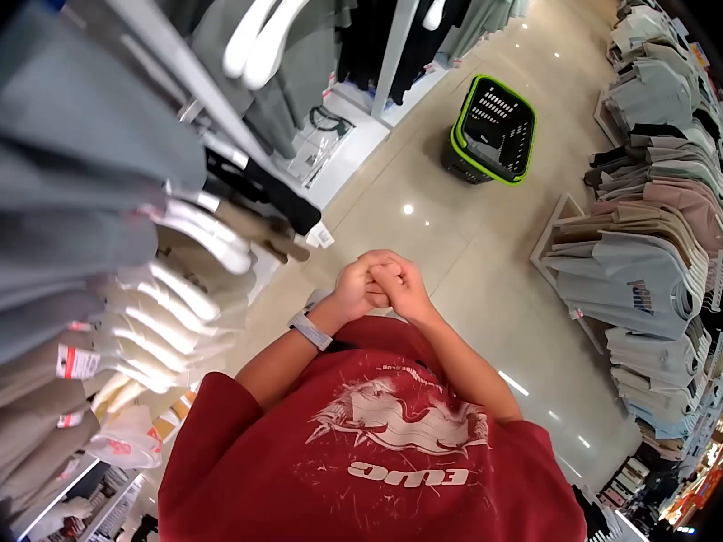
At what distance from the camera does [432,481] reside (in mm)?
189

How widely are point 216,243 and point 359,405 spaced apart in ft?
1.514

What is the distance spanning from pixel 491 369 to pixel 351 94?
1448mm

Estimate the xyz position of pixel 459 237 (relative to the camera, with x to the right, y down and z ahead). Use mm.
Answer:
(534, -182, 1436)

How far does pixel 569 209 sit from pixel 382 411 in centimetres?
196.3

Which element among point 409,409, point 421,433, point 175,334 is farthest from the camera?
point 175,334

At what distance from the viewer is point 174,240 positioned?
2.440ft

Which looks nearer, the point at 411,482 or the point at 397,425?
the point at 411,482

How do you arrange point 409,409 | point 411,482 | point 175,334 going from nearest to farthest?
point 411,482 < point 409,409 < point 175,334

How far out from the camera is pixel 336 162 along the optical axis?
1.304 m

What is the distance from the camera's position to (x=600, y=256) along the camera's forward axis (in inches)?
29.82

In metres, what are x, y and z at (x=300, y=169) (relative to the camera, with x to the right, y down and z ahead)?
(-0.292, -0.490, 1.250)

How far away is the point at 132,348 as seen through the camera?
0.504 m

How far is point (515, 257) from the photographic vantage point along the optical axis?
1498 millimetres

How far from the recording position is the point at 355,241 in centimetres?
141.1

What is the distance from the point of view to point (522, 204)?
1547mm

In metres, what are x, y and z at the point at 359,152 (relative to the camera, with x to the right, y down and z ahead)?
(-0.008, -0.604, 1.322)

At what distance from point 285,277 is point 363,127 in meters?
0.889

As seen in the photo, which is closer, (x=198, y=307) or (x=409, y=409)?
(x=409, y=409)

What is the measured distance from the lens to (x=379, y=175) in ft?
4.574

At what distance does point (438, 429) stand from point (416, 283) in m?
0.201

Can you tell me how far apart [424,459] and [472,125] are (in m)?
1.547
